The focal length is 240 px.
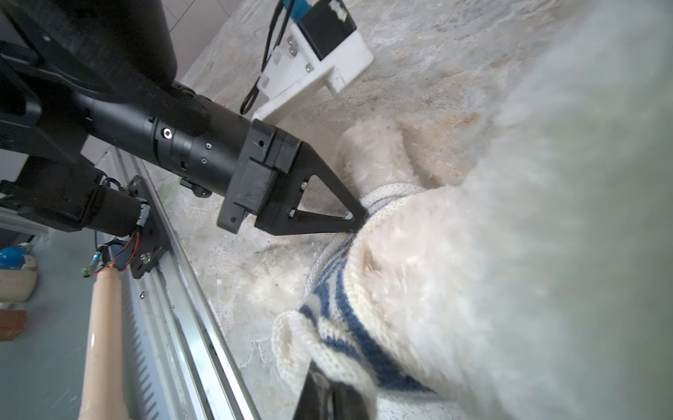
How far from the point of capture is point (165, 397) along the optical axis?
265 mm

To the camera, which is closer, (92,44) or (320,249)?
(92,44)

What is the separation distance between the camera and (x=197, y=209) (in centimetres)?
35.3

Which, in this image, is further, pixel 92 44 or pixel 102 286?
pixel 102 286

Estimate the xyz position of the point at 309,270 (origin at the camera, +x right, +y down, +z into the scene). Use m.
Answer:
(-0.015, 0.042, 0.239)

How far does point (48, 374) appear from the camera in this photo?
0.377 meters

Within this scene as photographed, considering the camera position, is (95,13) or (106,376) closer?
(95,13)

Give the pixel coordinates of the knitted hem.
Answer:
[363,305]

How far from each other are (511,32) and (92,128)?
13.92 inches

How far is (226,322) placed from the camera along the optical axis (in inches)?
10.45

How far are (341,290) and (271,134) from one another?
0.088 metres

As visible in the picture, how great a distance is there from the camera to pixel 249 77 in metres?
0.406

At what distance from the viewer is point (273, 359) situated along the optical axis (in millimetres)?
227

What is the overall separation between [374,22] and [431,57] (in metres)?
0.111

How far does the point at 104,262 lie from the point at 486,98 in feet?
1.747

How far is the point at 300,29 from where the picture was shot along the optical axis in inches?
5.68

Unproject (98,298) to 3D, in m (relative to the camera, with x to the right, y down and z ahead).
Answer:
(-0.312, 0.092, 0.326)

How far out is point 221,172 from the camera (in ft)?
0.506
